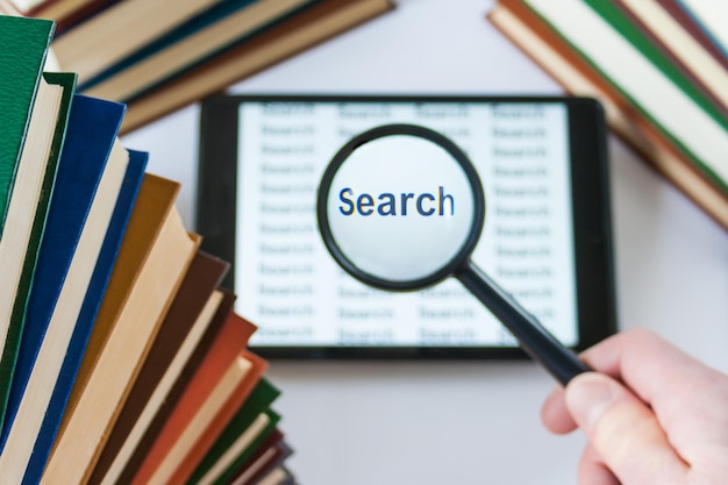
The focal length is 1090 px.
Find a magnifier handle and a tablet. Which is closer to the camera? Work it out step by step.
Magnifier handle: at (523, 326), depth: about 39.9 cm
Tablet: at (441, 315), depth: about 60.5 cm
Depths: 39.9 < 60.5
Closer: magnifier handle
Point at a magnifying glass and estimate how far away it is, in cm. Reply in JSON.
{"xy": [421, 227], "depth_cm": 39.1}
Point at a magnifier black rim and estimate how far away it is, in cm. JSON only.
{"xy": [455, 155], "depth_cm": 39.8}
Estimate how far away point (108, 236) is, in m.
0.389
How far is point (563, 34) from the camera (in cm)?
61.7
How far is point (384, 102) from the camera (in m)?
0.627
